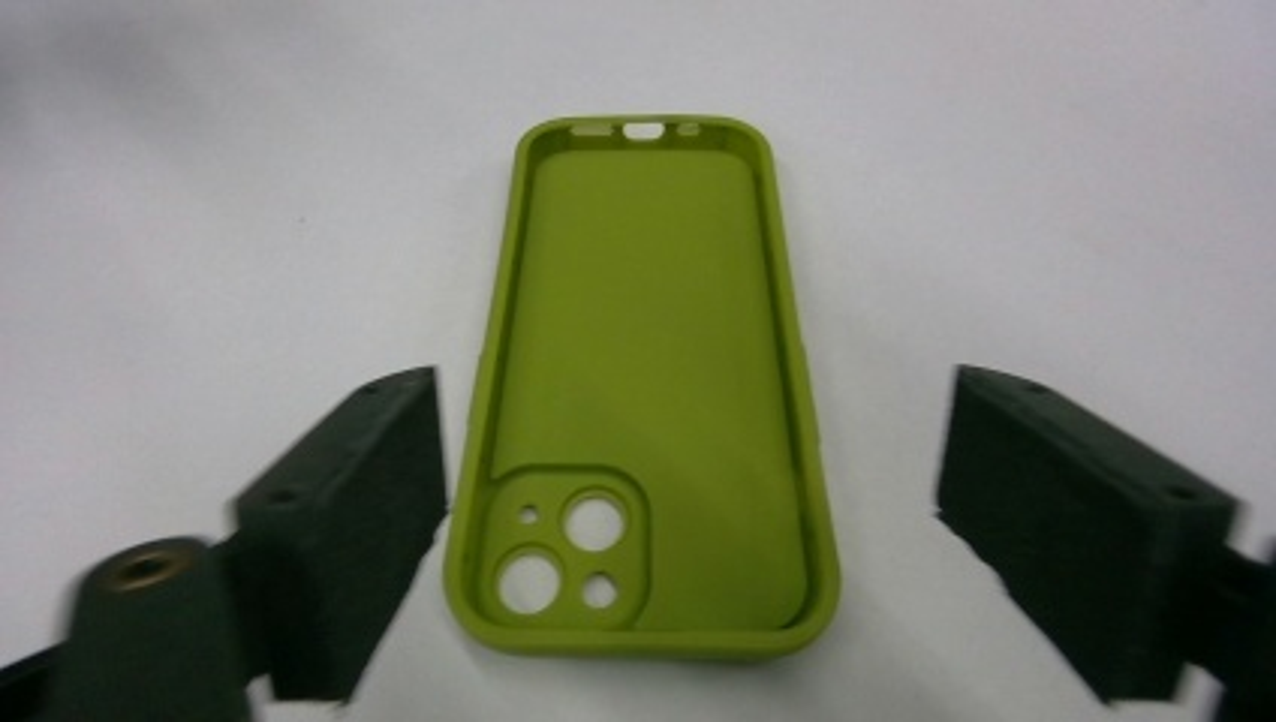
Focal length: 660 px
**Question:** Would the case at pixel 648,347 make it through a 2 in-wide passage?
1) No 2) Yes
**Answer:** 1

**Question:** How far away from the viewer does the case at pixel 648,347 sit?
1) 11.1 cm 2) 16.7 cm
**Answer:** 2

